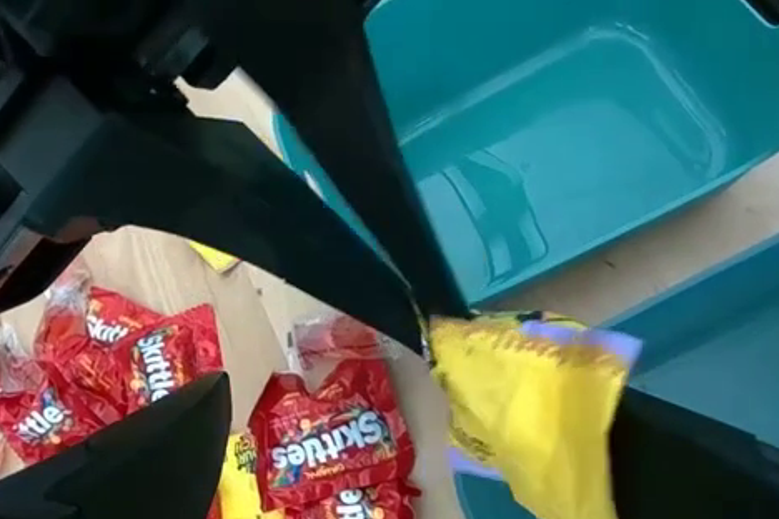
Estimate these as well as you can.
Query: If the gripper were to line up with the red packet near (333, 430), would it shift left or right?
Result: left
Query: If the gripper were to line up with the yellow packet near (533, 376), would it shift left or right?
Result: right
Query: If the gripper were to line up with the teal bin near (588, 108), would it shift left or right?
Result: right
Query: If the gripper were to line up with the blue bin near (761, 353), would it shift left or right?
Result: right
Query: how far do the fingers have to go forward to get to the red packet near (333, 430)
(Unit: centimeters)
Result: 12.5 cm
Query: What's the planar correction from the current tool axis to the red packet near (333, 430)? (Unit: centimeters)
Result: left 2.0 cm; down 9.4 cm
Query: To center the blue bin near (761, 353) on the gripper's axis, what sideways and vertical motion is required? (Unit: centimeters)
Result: right 16.3 cm; down 4.5 cm
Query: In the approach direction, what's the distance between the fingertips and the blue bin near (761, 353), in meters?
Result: 0.110 m
